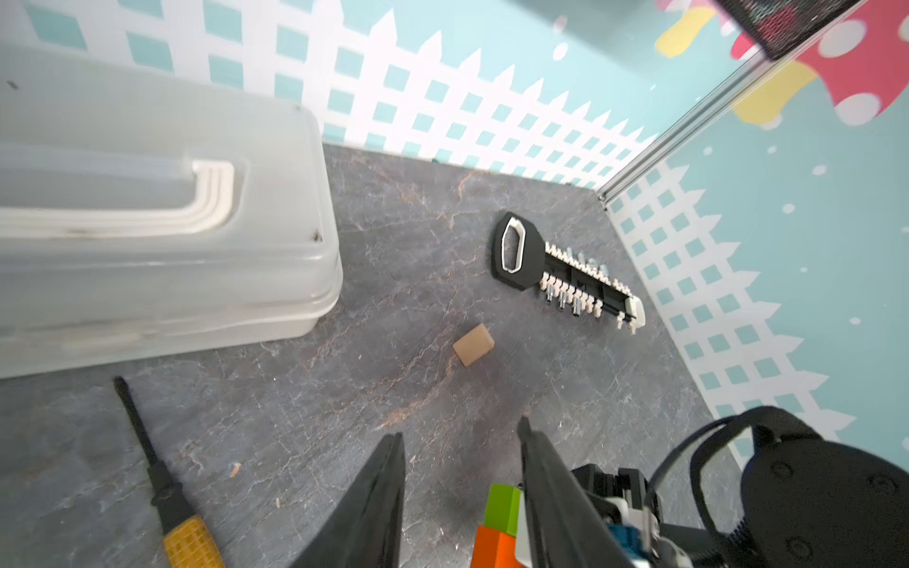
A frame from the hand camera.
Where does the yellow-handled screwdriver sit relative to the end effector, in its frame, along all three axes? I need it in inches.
left by 6.6; down by 5.6; forward by 1.7

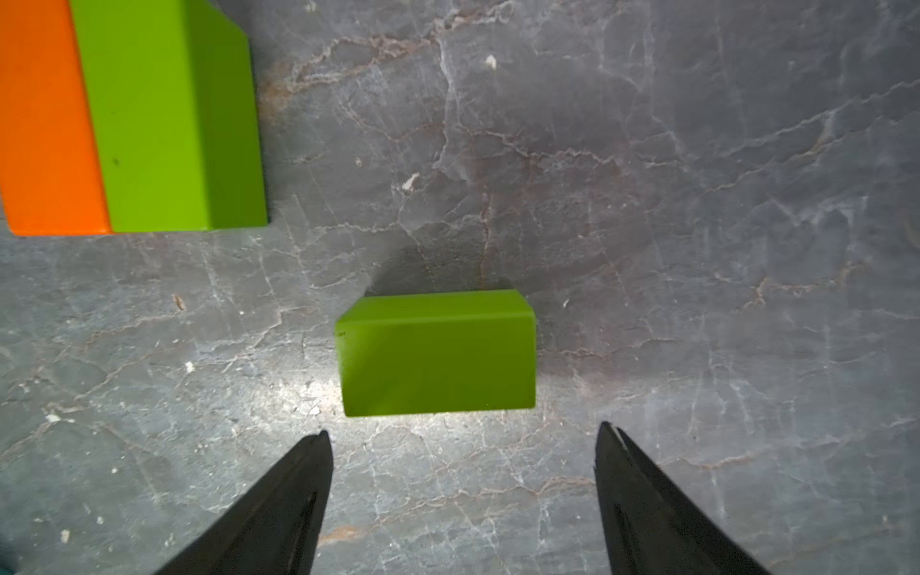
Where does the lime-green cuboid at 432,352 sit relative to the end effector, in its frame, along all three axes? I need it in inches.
left by 0.4; up by 1.0; forward by 0.7

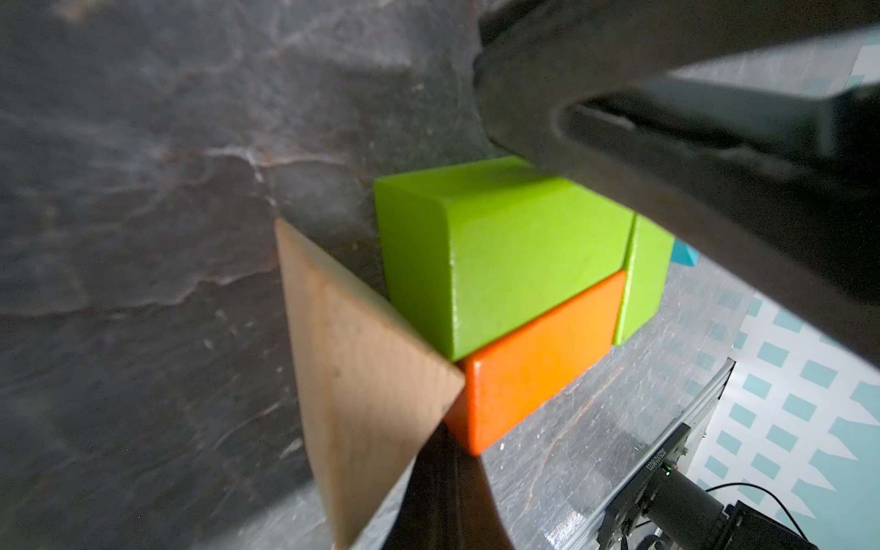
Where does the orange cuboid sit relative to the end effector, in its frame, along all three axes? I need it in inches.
right by 0.7; up by 1.3; back by 0.3

